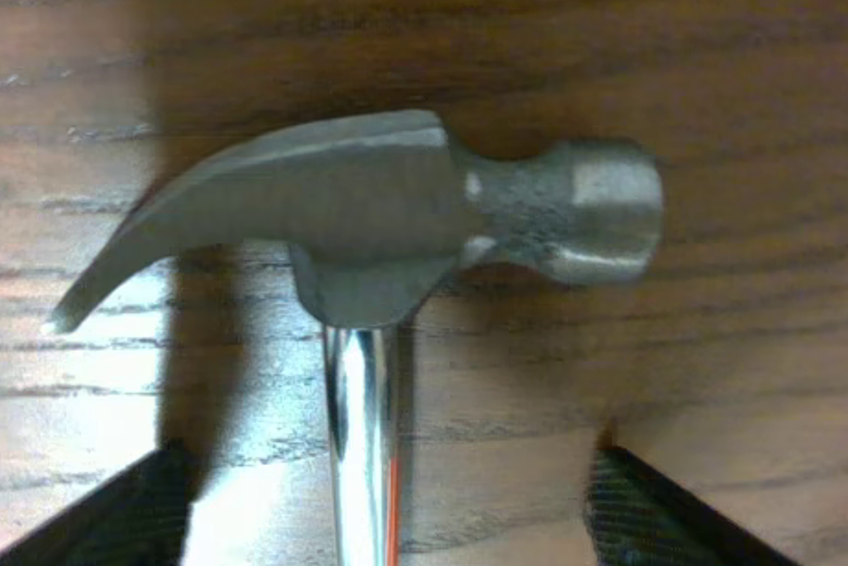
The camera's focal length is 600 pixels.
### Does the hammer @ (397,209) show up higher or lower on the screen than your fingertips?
higher

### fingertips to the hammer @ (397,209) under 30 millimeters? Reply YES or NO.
NO

